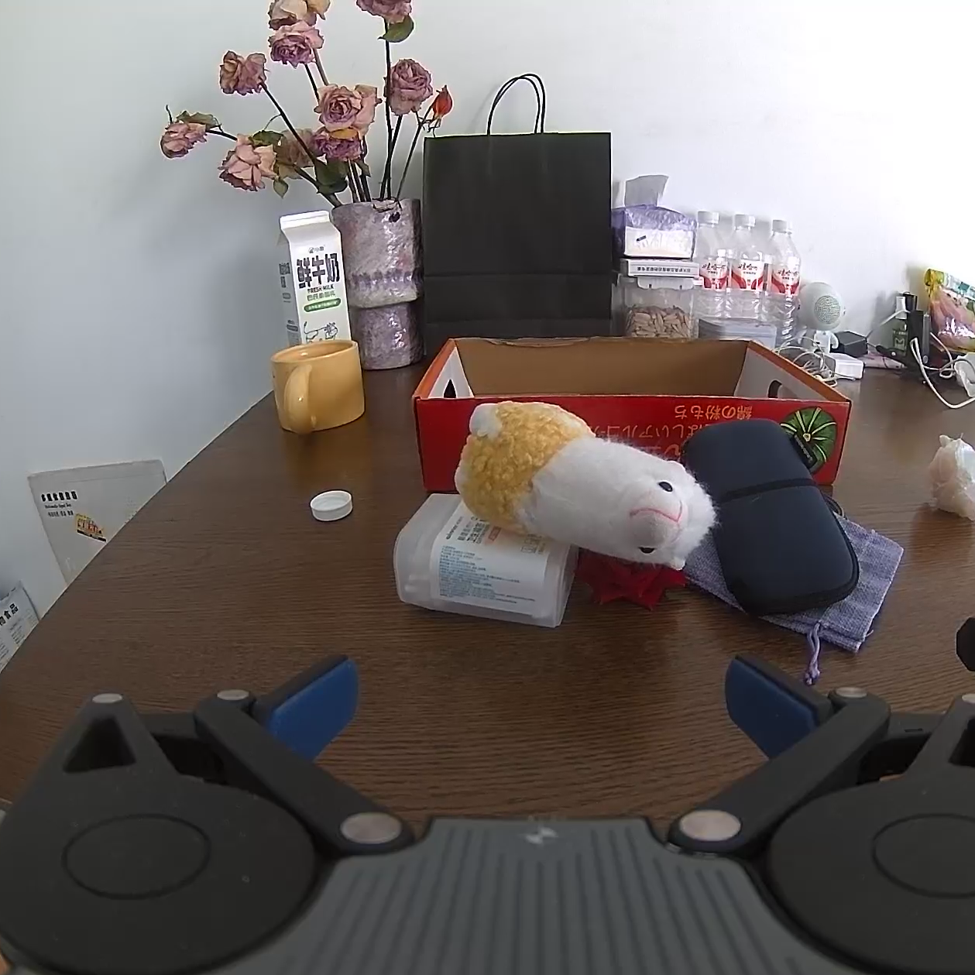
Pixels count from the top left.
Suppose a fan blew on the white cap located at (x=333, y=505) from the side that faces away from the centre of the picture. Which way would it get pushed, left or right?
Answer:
right
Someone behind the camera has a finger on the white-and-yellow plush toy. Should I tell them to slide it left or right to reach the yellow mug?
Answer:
left
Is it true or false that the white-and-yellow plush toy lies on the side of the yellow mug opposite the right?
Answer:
false
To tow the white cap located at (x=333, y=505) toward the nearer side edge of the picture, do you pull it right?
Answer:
no
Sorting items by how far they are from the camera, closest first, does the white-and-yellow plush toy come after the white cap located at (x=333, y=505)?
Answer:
no
